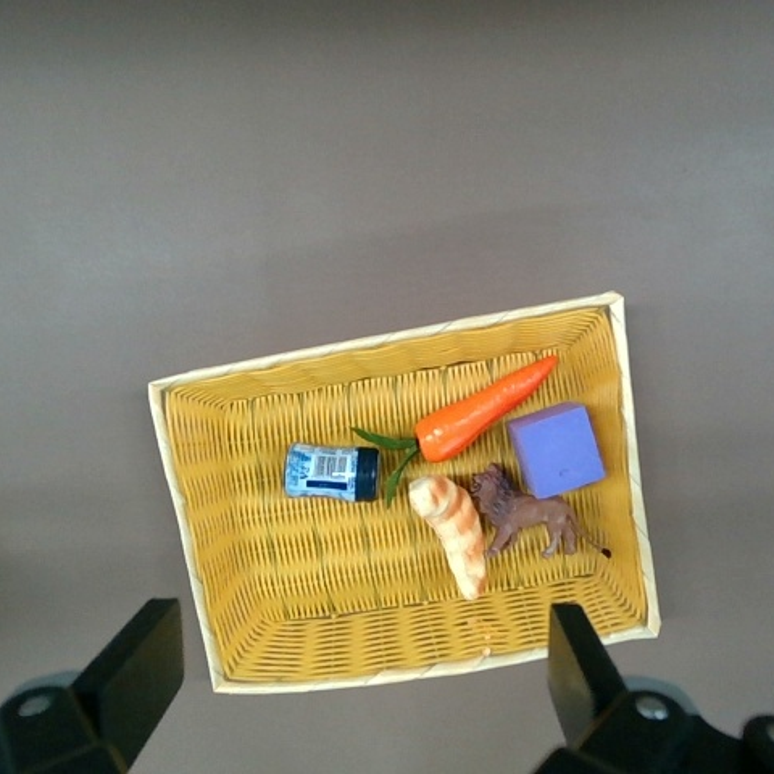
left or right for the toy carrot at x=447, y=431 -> Right for the toy carrot at x=447, y=431.
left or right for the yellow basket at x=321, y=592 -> Left for the yellow basket at x=321, y=592.
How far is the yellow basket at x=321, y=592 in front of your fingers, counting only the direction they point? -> Looks like 40.1 centimetres.
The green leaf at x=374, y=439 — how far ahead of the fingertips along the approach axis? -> 38.3 centimetres or so.
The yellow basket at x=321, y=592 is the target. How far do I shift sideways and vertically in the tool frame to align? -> Go 7.1 centimetres to the left and 17.7 centimetres down.
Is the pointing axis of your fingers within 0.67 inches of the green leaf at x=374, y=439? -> No.
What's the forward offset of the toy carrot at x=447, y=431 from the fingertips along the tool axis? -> About 36.6 centimetres.
